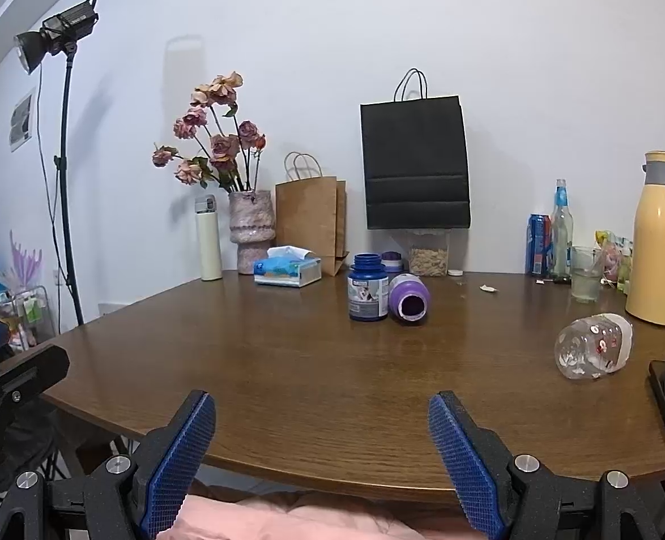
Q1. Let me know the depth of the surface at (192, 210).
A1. 41.7in

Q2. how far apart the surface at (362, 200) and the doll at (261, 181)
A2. This photo doesn't show any doll.

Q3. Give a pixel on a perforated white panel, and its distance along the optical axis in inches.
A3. The camera can't see the perforated white panel from here.

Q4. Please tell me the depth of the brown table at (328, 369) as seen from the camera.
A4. 13.9in

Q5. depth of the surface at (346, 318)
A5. 20.7in

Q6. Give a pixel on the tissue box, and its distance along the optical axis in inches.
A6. (286, 267), 30.0in

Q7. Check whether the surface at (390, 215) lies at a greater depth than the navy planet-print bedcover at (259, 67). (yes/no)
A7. I can't tell, because I don't see any navy planet-print bedcover.

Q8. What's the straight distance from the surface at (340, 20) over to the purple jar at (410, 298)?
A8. 32.4in

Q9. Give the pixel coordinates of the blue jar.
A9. (369, 294)

